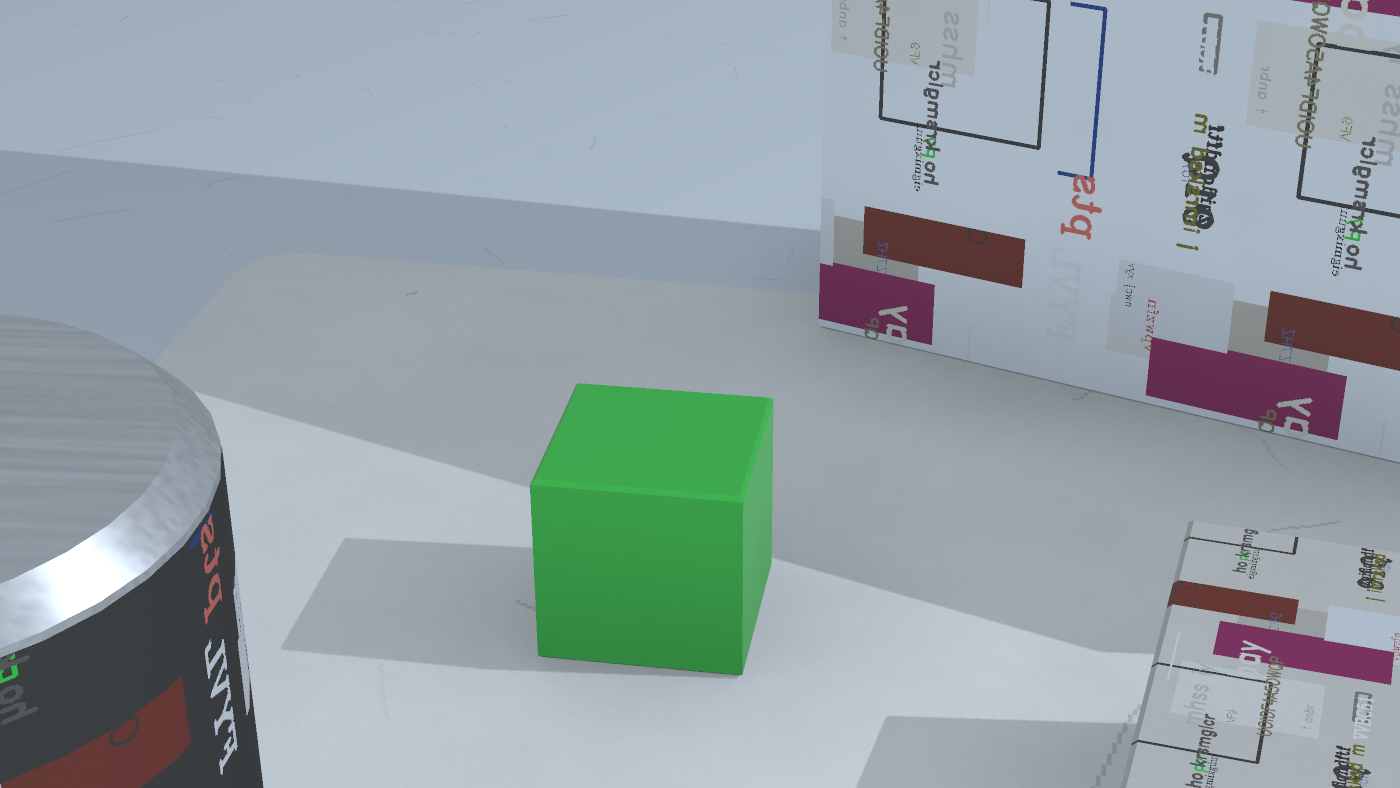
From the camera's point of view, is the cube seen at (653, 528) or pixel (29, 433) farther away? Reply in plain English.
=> Of pixel (29, 433) and the cube seen at (653, 528), the camera is farther from the cube seen at (653, 528).
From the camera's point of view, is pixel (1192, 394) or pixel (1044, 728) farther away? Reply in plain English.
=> Of pixel (1044, 728) and pixel (1192, 394), the camera is farther from pixel (1192, 394).
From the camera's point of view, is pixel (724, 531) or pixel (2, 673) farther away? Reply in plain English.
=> Of pixel (2, 673) and pixel (724, 531), the camera is farther from pixel (724, 531).
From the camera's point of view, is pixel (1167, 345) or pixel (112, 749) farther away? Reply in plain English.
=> Of pixel (112, 749) and pixel (1167, 345), the camera is farther from pixel (1167, 345).
